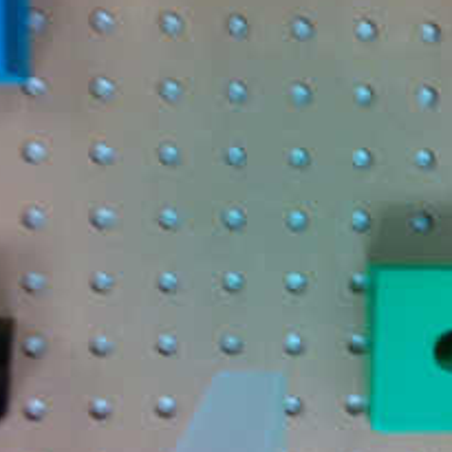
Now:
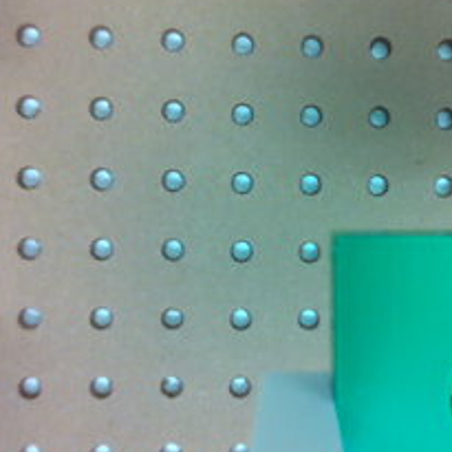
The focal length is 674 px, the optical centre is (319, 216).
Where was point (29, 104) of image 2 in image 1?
[104, 152]
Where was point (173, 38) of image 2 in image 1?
[236, 90]
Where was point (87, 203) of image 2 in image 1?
[155, 241]
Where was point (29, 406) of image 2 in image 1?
[102, 427]
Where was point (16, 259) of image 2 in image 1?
[88, 291]
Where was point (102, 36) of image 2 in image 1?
[171, 89]
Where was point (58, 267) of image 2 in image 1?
[129, 300]
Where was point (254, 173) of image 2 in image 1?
[308, 211]
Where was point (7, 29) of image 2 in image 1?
[82, 83]
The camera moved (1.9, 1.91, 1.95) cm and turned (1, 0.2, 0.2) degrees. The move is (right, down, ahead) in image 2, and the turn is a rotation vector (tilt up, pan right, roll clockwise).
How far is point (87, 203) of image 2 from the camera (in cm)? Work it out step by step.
In image 1: (155, 241)
Lens distortion: small
Corrected for the turn = (155, 241) rotated by (-1, -0.2, -0.2) degrees = (152, 253)
Parallax in x = 152 - 87 = 65 px
Pixels from centre = 152 - 319 = -167 px
Depth = (focal length · move right - pixels from centre · move ahead) / parallax = (674 · 1.9 - (-167) · 1.95) / 65 = (1280.6 - (-325.65)) / 65 = 1606.25 / 65 = 24.7 cm
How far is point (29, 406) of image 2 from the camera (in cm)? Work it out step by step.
In image 1: (102, 427)
Lens distortion: small
Corrected for the turn = (102, 427) rotated by (-1, -0.2, -0.2) degrees = (99, 441)
Parallax in x = 99 - 29 = 70 px
Pixels from centre = 99 - 319 = -220 px
Depth = (focal length · move right - pixels from centre · move ahead) / parallax = (674 · 1.9 - (-220) · 1.95) / 70 = (1280.6 - (-429)) / 70 = 1709.6 / 70 = 24.4 cm
